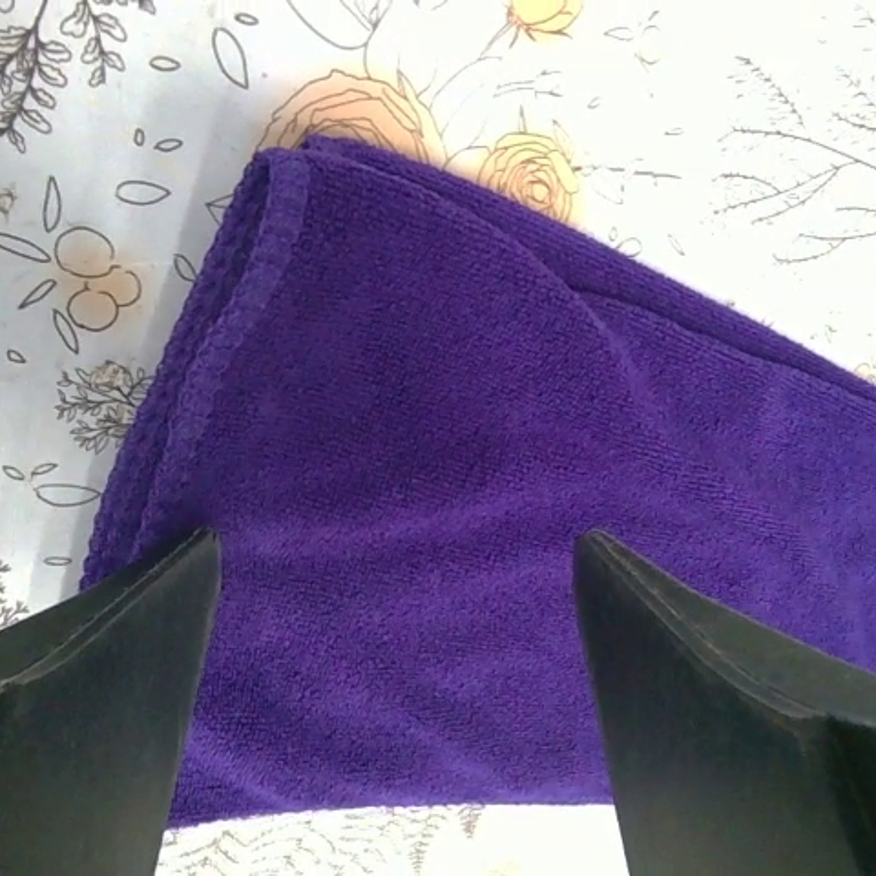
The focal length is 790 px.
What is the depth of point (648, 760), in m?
0.105
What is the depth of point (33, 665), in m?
0.083
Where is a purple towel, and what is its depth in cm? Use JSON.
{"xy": [451, 393], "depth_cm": 17.5}
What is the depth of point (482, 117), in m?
0.160
